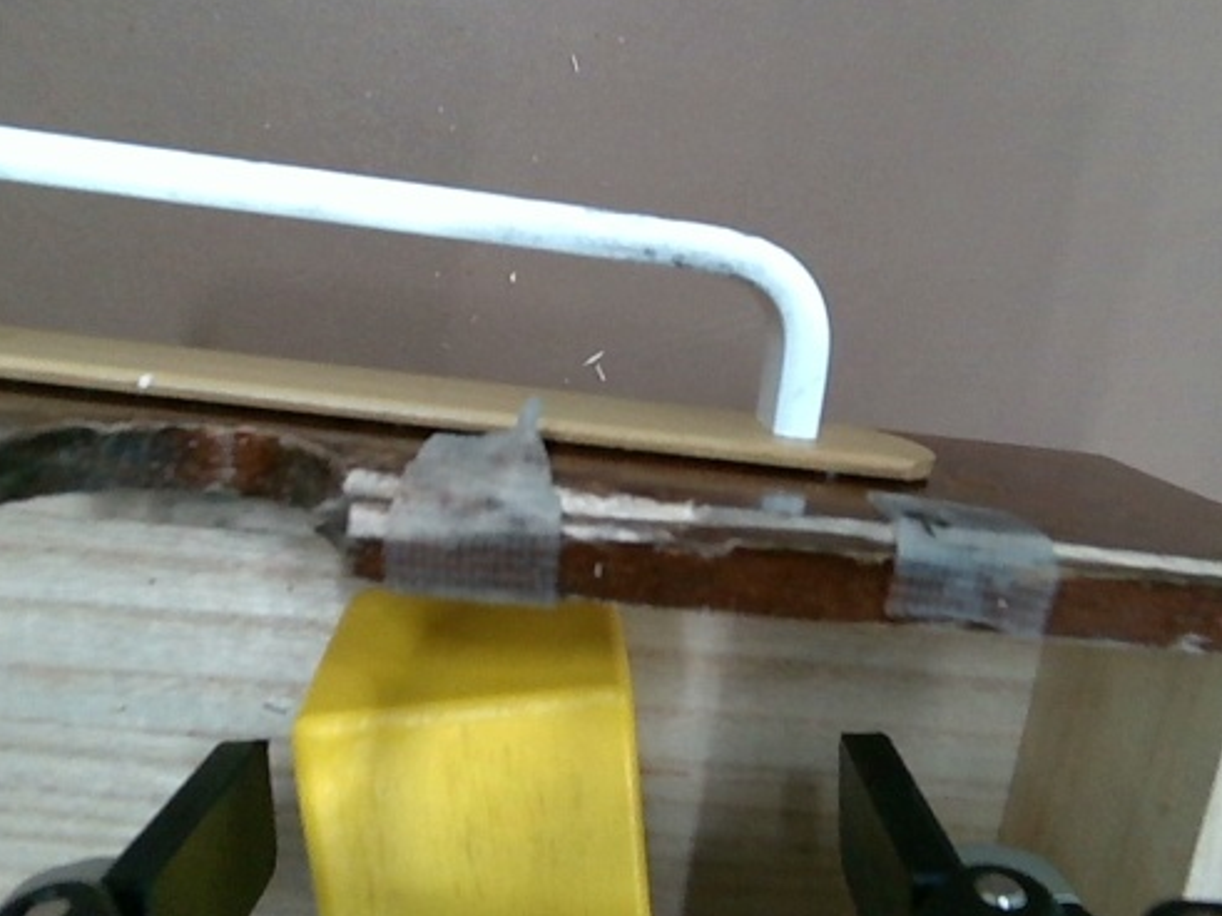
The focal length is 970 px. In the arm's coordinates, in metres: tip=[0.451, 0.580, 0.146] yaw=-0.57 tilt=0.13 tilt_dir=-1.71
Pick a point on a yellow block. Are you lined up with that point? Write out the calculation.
Yellow block: at (461, 733)
Where the gripper would land: (557, 752)
Gap right in the image: about -0.013 m
Gap up in the image: about 0.021 m
Image right, in the arm's axes = (cos(yaw), sin(yaw)) = (cos(-0.57), sin(-0.57)) = (0.842, -0.540)
Image up, in the arm's axes = (-sin(yaw), cos(yaw)) = (0.540, 0.842)
Move = gap right * image right + gap up * image up = -0.013 * (0.842, -0.540) + 0.021 * (0.540, 0.842) = (0.000, 0.025) m
Target = tip + move = (0.451, 0.580) + (0.000, 0.025) = (0.451, 0.605) m
Length of the move = sqrt(0.000^2 + 0.025^2) = 0.025 m
Lined up (within 0.02 m)? 0.025 >= 0.02, so no
